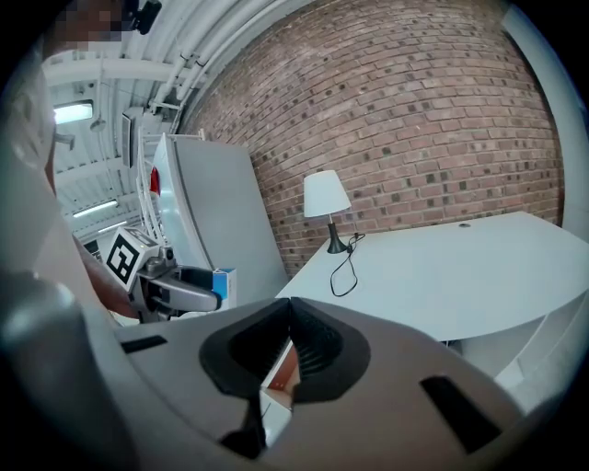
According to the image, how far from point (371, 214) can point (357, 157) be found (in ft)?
1.020

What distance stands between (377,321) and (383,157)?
772 millimetres

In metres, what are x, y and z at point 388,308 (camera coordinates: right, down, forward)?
(0.220, 0.175, 0.255)

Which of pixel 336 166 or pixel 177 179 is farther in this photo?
pixel 336 166

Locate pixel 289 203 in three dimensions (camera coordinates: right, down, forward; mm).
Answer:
(-16, -190, 937)

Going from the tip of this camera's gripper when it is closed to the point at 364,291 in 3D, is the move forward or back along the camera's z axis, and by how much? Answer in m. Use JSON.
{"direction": "forward", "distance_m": 0.231}

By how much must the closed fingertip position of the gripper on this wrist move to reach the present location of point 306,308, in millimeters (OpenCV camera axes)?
(16, -2, -21)

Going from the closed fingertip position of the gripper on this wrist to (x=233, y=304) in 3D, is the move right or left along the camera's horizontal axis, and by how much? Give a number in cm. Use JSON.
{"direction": "left", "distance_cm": 7.1}

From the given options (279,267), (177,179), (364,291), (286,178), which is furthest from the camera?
(279,267)

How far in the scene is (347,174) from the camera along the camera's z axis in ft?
2.266

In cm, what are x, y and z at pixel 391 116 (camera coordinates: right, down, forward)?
(48.5, -56.2, 47.3)

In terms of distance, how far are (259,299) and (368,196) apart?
87.2cm

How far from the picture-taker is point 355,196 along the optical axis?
706mm

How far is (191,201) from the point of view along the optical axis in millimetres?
554

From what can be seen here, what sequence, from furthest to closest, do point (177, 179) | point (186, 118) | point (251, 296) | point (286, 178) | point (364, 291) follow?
point (186, 118) → point (286, 178) → point (251, 296) → point (177, 179) → point (364, 291)

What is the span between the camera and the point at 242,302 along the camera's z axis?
70.5 centimetres

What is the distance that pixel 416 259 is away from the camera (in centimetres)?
36.6

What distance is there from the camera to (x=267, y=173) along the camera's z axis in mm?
949

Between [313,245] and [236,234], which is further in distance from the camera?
[313,245]

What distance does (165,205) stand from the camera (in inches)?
23.28

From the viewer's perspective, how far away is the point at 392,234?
2.018 feet

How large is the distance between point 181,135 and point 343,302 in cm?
172.9

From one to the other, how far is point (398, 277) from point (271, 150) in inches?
38.76

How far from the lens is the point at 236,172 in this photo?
0.787 metres

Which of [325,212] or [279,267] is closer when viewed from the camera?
[325,212]

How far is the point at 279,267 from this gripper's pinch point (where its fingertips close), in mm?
940

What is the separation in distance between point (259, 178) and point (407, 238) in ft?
3.288
